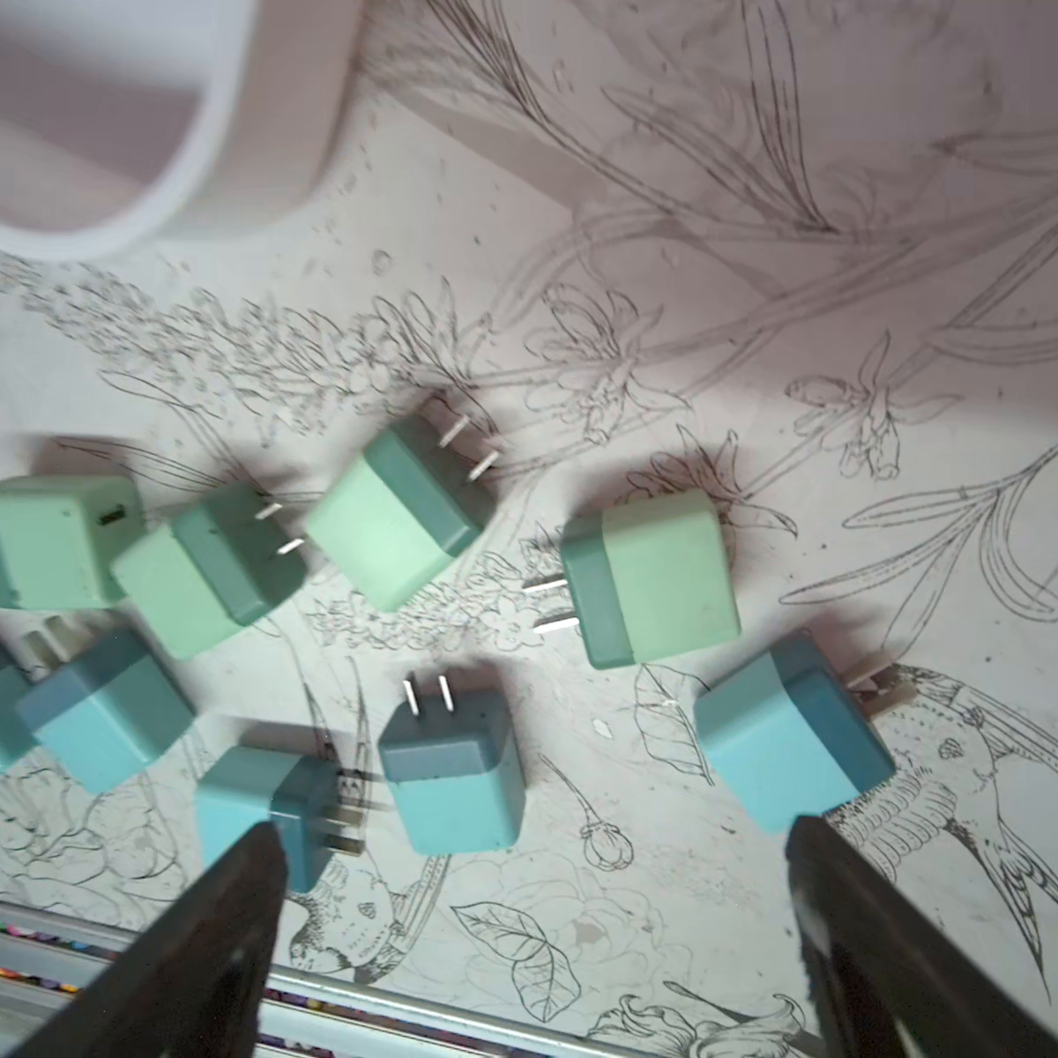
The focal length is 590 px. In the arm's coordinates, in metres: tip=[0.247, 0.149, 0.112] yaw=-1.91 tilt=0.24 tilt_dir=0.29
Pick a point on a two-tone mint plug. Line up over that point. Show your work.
Two-tone mint plug: at (647, 578)
Going straight down, the gripper lands at: (582, 620)
Offset right in the image ≈ 0.018 m
Offset up in the image ≈ 0.014 m
Image right, in the arm's axes = (cos(yaw), sin(yaw)) = (cos(-1.91), sin(-1.91)) = (-0.333, -0.943)
Image up, in the arm's axes = (-sin(yaw), cos(yaw)) = (0.943, -0.333)
Move = offset right × image right + offset up × image up = 0.018 × (-0.333, -0.943) + 0.014 × (0.943, -0.333) = (0.007, -0.022) m
Goal = tip + move = (0.247, 0.149) + (0.007, -0.022) = (0.254, 0.127) m
Length of the move = √(0.007² + (-0.022)²) = 0.023 m
Lined up before the move (within 0.02 m)? 0.023 ≥ 0.02, so no
